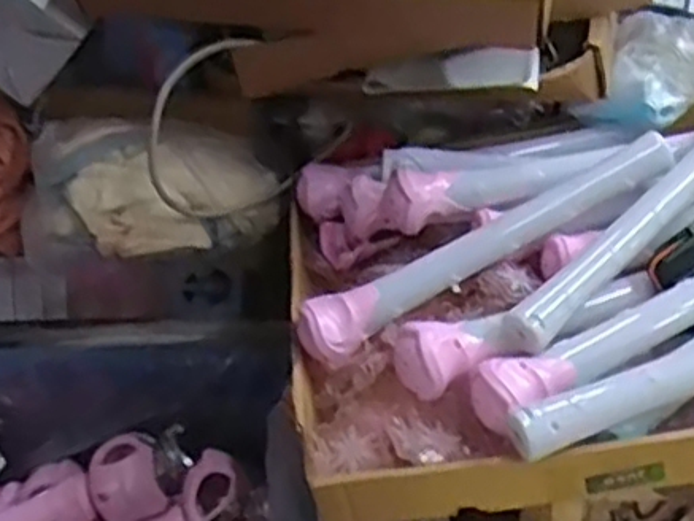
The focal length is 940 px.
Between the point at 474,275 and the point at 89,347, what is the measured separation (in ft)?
1.438

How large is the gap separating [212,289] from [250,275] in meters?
0.045

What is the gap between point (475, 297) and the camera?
72.1cm

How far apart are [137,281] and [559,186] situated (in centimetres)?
46.6

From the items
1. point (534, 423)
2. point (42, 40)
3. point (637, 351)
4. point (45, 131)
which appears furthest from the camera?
point (45, 131)

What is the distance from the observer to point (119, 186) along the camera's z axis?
0.822m

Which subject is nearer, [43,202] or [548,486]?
[548,486]

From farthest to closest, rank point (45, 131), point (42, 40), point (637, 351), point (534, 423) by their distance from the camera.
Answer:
point (45, 131), point (42, 40), point (637, 351), point (534, 423)

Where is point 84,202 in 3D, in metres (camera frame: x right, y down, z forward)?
(-0.230, -0.051, 0.815)

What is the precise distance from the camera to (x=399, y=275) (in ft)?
2.306

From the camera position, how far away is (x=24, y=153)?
0.858 m

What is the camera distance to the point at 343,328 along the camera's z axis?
689 millimetres

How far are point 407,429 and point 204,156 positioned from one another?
359 mm

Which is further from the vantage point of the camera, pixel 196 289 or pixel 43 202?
pixel 196 289

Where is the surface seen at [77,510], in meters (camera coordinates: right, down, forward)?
(-0.264, 0.245, 0.909)

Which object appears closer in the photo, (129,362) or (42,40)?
(42,40)

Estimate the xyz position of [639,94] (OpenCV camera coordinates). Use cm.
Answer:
(24.7, -14.0, 80.4)

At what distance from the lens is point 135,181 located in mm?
823

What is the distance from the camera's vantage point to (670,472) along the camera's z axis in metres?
0.609

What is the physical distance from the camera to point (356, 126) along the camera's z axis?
3.083 ft

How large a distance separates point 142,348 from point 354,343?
338 mm

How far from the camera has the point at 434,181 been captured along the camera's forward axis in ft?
2.411

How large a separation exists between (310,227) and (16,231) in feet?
0.943
